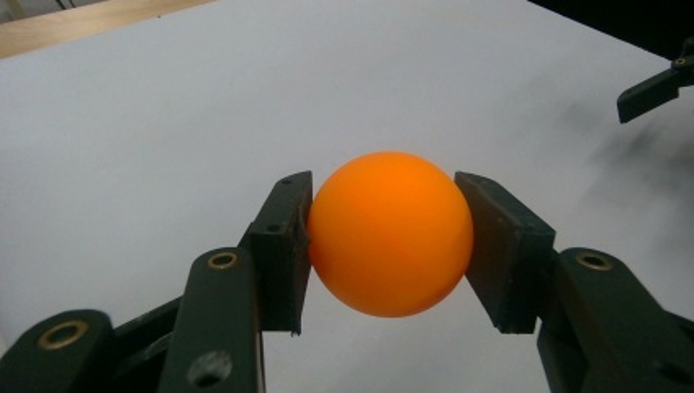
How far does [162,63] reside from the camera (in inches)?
12.01

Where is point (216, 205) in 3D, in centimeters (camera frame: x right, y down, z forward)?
(-8.1, 0.5, 22.0)

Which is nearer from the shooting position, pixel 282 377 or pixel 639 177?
pixel 282 377

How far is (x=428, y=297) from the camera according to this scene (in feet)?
0.276

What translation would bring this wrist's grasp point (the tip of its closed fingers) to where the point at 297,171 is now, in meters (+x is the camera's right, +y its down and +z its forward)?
(-0.044, -0.020, 0.133)

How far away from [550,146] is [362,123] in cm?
15.6

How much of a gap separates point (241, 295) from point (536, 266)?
2.39 inches

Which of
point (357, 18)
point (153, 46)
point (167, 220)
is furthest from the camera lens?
point (357, 18)

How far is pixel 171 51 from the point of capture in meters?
0.316

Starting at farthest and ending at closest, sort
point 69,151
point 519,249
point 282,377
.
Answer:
point 69,151 → point 282,377 → point 519,249

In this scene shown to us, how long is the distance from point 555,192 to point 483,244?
0.209 meters

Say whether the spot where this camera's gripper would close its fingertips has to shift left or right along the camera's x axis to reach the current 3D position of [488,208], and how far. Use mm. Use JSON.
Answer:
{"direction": "right", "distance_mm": 25}

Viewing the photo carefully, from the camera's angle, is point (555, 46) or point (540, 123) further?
point (555, 46)

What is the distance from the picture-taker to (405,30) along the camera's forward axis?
38.3 cm

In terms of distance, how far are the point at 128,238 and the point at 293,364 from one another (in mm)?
118

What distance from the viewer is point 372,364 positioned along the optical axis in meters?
0.173

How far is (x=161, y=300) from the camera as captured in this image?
18.1cm

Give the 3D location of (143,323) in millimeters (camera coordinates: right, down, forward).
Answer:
(-39, 24, 67)

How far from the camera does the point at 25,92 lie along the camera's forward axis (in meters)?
0.267

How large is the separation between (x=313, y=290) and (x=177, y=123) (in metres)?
0.165

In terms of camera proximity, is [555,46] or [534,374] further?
[555,46]

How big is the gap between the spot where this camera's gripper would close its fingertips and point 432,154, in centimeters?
17.0

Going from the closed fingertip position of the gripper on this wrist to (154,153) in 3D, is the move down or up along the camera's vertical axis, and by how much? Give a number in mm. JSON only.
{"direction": "up", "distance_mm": 32}

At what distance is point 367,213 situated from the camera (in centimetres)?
8.4

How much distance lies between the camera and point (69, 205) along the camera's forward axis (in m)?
0.210

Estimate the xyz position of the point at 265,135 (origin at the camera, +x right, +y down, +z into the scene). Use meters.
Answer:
(-0.060, -0.046, 0.263)

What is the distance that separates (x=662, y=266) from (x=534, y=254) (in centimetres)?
22.6
